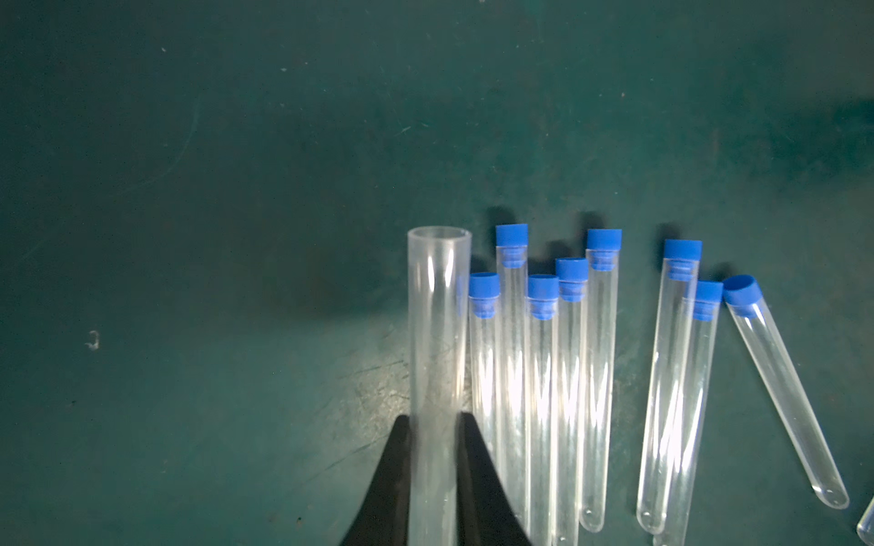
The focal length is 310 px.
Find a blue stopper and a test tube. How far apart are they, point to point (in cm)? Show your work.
Blue stopper: at (541, 283), depth ≈ 15.2 cm
Test tube: at (751, 313), depth ≈ 17.0 cm
Gap across the image ≈ 12.5 cm
Depth gap = 17.0 - 15.2 = 1.8 cm
Straight-line distance = √(gap across the image² + depth gap²) = √(12.5² + 1.8²) = 12.6 cm
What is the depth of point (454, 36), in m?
0.142
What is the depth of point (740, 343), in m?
0.175
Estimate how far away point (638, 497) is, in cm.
17.7
